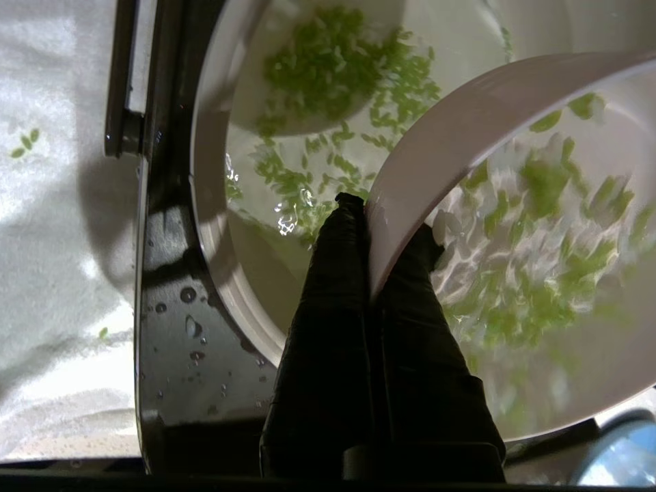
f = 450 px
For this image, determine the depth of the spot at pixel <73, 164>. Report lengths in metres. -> The spot at pixel <73, 164> sits about 0.292 metres away.
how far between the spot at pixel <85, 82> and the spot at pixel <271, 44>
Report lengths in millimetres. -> roughly 130 millimetres
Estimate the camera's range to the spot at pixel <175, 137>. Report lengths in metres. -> It's about 0.152 metres away.
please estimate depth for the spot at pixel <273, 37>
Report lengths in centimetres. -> 23.1 centimetres or so.
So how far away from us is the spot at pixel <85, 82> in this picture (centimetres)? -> The depth is 27.7 centimetres.
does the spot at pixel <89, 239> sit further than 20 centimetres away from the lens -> yep
